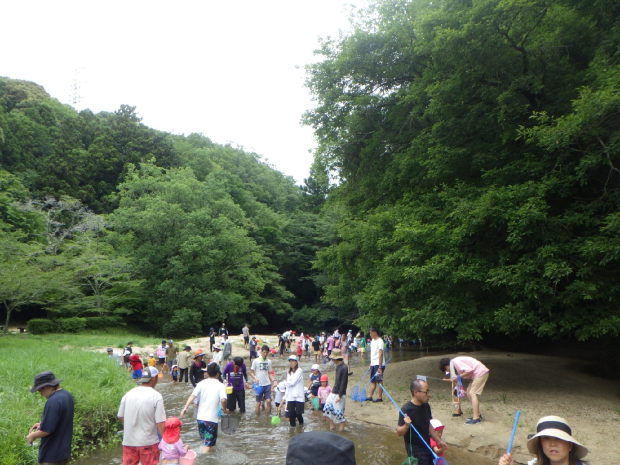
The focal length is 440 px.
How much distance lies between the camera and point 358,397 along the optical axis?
11414mm

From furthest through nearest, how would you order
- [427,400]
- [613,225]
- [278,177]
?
[278,177], [613,225], [427,400]

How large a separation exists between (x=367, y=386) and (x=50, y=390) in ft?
30.4

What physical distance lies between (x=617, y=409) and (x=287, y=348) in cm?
2169

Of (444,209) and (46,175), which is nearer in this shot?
(444,209)

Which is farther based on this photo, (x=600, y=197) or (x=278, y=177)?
(x=278, y=177)

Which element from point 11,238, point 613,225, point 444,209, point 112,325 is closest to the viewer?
point 613,225

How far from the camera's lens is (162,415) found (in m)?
5.20

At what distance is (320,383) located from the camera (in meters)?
10.1

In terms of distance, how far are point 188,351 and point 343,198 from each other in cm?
943

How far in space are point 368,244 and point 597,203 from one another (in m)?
6.19

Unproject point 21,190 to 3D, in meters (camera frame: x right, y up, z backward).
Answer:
(-22.84, 3.30, -34.44)

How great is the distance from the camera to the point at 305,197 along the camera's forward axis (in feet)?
184

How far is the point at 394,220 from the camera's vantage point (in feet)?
43.5

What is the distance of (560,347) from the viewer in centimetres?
2014

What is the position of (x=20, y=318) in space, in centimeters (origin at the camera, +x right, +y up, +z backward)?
(-2324, -691, -3497)

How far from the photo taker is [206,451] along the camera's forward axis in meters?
6.96

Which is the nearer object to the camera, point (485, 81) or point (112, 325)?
point (485, 81)

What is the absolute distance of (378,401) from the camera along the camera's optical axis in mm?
11227

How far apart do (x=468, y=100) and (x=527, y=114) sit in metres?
1.71

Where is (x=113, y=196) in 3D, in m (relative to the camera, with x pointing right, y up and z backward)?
(-18.61, 3.42, -41.25)

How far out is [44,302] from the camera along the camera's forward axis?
28.4 meters

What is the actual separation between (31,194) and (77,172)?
5686 millimetres
